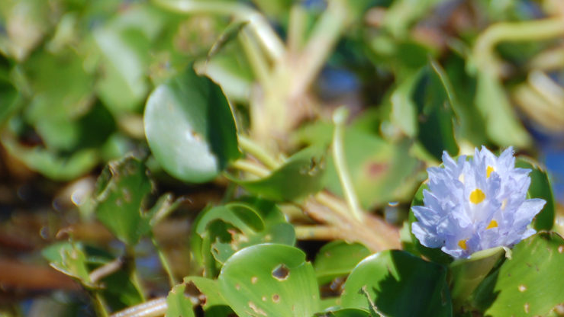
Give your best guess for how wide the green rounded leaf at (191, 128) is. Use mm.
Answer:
About 73 mm.
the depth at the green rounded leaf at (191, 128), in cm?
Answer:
About 74.5 cm from the camera.
